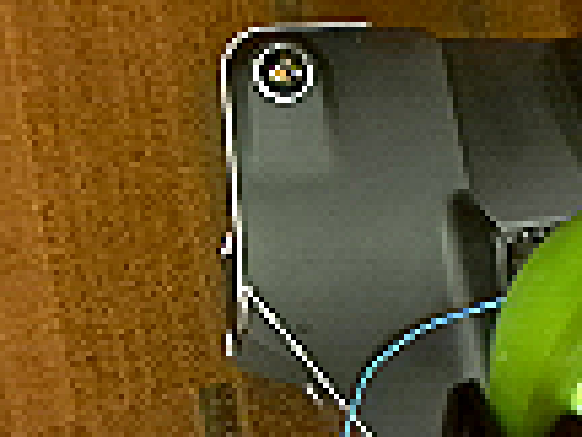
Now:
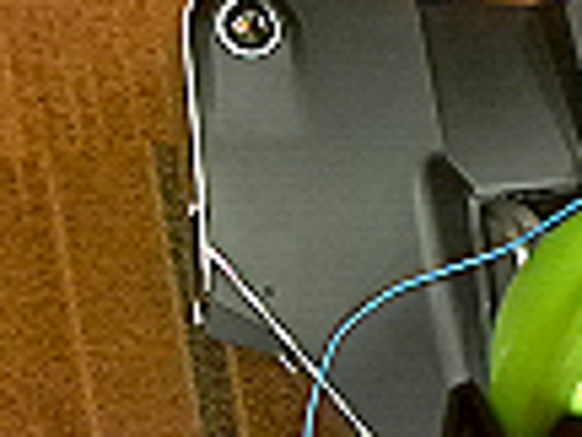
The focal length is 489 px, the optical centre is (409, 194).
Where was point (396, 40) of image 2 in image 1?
[422, 82]
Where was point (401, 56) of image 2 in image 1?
[427, 98]
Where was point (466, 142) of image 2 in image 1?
[490, 180]
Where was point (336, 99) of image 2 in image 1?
[366, 141]
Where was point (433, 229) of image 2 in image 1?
[459, 266]
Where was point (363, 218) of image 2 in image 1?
[392, 256]
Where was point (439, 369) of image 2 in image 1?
hidden
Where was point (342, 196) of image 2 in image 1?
[371, 236]
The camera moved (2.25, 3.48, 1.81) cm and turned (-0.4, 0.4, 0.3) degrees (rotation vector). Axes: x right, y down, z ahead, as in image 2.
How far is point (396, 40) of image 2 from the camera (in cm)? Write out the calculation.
Same point in image 1: (422, 82)
Lens distortion: small
Corrected for the turn = (422, 82) rotated by (0.4, -0.4, -0.3) degrees = (418, 78)
Parallax in y = 78 - 40 = 38 px
Pixels from centre = 78 - 194 = -116 px
Depth = (focal length * move down - pixels from centre * move ahead) / parallax = (489 * 3.48 - (-116) * 1.81) / 38 = (1701.72 - (-209.96)) / 38 = 1911.68 / 38 = 50.3 cm
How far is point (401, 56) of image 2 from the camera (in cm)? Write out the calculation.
Same point in image 1: (427, 98)
Lens distortion: small
Corrected for the turn = (427, 98) rotated by (0.4, -0.4, -0.3) degrees = (423, 94)
Parallax in y = 94 - 56 = 38 px
Pixels from centre = 94 - 194 = -100 px
Depth = (focal length * move down - pixels from centre * move ahead) / parallax = (489 * 3.48 - (-100) * 1.81) / 38 = (1701.72 - (-181)) / 38 = 1882.72 / 38 = 49.5 cm
